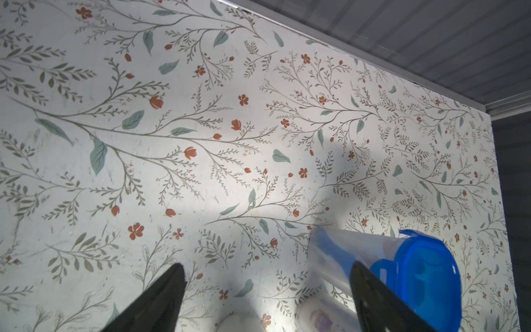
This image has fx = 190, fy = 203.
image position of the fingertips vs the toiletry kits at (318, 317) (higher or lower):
higher
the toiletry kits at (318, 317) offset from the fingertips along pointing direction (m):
0.062
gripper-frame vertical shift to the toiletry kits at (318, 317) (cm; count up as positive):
-17.0
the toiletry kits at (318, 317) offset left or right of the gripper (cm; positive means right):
6.7
